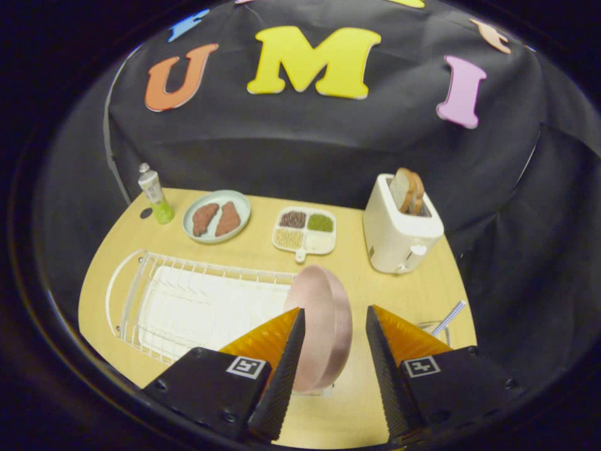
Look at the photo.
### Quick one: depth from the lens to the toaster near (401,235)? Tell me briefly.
35 cm from the camera.

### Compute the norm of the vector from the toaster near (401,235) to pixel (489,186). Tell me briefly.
roughly 60 cm

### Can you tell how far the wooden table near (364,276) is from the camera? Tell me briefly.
Around 44 cm.

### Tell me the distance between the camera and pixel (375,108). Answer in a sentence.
That's 45 cm.

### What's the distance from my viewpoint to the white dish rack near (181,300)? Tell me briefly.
Roughly 35 cm from the viewpoint.

